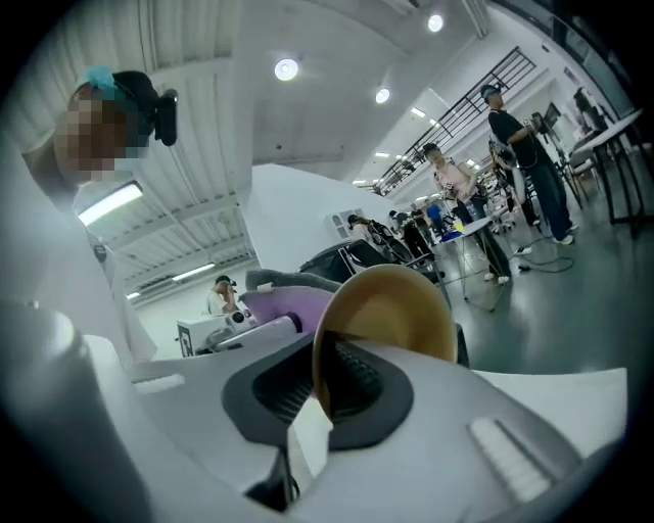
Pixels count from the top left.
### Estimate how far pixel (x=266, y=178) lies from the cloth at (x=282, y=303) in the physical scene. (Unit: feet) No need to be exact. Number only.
11

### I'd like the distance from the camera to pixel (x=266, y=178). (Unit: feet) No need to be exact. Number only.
10

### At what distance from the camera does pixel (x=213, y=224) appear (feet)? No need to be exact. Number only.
9

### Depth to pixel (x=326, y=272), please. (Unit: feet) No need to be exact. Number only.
5

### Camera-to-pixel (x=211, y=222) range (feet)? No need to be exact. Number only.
8

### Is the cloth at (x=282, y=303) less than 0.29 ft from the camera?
no

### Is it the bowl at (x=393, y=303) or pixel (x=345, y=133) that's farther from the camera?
pixel (x=345, y=133)

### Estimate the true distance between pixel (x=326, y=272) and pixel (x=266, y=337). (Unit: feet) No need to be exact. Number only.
4

